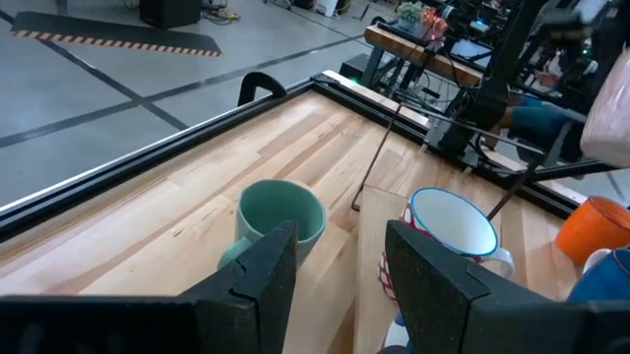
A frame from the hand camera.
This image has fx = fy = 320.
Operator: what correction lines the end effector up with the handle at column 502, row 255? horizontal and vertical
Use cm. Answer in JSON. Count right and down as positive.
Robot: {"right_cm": 15.8, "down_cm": 10.7}
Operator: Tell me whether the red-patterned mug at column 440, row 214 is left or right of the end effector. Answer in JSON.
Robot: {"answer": "right"}
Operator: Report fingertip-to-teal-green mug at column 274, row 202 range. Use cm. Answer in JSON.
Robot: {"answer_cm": 25.3}
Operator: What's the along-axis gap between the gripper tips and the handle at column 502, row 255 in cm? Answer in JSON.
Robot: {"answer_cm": 15.1}
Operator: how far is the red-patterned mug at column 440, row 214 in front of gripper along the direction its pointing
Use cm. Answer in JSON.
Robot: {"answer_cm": 17.3}
